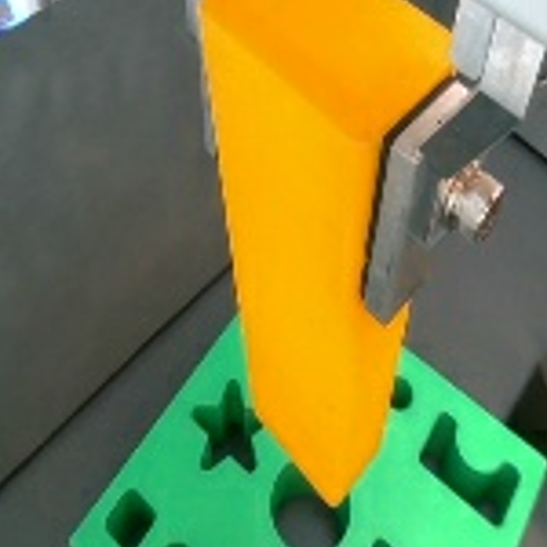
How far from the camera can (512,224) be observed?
0.56m

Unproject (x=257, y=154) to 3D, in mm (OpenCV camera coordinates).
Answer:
(-4, -22, 143)

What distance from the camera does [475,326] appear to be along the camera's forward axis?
1.636 feet

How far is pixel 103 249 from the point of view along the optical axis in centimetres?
45.9

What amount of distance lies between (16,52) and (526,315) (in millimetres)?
447

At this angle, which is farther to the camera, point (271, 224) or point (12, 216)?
point (12, 216)

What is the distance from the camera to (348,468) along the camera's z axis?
21.7cm

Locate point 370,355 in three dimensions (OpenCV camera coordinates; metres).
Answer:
(0.029, 0.019, 0.173)

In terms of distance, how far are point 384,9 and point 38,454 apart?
398 mm

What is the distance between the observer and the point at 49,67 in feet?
1.43

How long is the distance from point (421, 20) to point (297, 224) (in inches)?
1.78

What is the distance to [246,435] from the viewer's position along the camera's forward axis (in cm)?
43.3

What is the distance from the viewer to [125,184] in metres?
0.47

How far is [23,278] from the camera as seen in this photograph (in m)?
0.43

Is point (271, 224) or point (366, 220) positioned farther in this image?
point (271, 224)

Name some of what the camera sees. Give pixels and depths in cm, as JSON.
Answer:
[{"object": "orange block", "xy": [315, 195], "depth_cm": 13.1}]

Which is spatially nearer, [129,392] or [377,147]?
[377,147]

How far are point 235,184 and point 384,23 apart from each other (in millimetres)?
54
